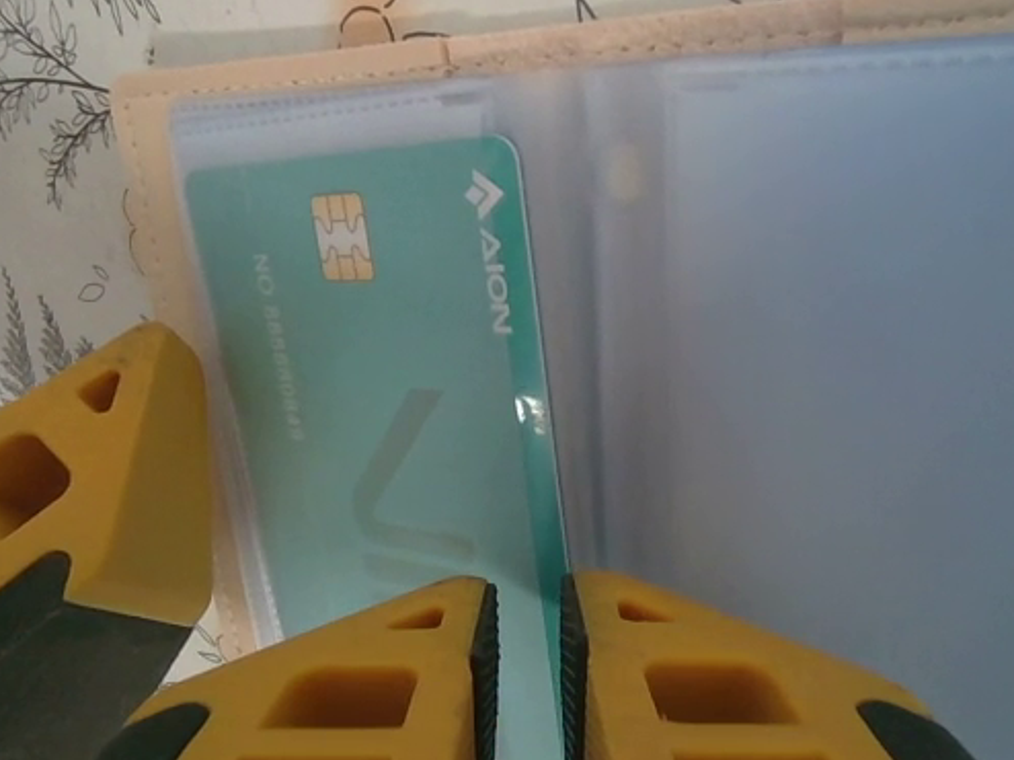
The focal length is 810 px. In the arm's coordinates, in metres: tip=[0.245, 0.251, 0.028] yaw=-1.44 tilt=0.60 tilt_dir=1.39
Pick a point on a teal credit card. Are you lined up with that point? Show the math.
Teal credit card: at (401, 362)
Going straight down, the gripper lands at: (566, 578)
Offset right in the picture ~ -0.023 m
Offset up in the picture ~ 0.025 m
Picture right, in the arm's axes = (cos(yaw), sin(yaw)) = (cos(-1.44), sin(-1.44)) = (0.130, -0.991)
Picture up, in the arm's axes = (-sin(yaw), cos(yaw)) = (0.991, 0.130)
Move = offset right * picture right + offset up * picture up = -0.023 * (0.130, -0.991) + 0.025 * (0.991, 0.130) = (0.022, 0.026) m
Goal = tip + move = (0.245, 0.251) + (0.022, 0.026) = (0.267, 0.277) m
Distance to move = sqrt(0.022**2 + 0.026**2) = 0.034 m
Lined up (within 0.02 m)? 0.034 >= 0.02, so no
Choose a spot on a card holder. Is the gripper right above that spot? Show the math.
Card holder: at (852, 342)
Going straight down, the gripper lands at: (566, 578)
Offset right in the picture ~ 0.029 m
Offset up in the picture ~ 0.035 m
Picture right, in the arm's axes = (cos(yaw), sin(yaw)) = (cos(-1.44), sin(-1.44)) = (0.130, -0.991)
Picture up, in the arm's axes = (-sin(yaw), cos(yaw)) = (0.991, 0.130)
Move = offset right * picture right + offset up * picture up = 0.029 * (0.130, -0.991) + 0.035 * (0.991, 0.130) = (0.038, -0.024) m
Goal = tip + move = (0.245, 0.251) + (0.038, -0.024) = (0.283, 0.227) m
Distance to move = sqrt(0.038**2 + (-0.024)**2) = 0.045 m
Lined up (within 0.02 m)? 0.045 >= 0.02, so no
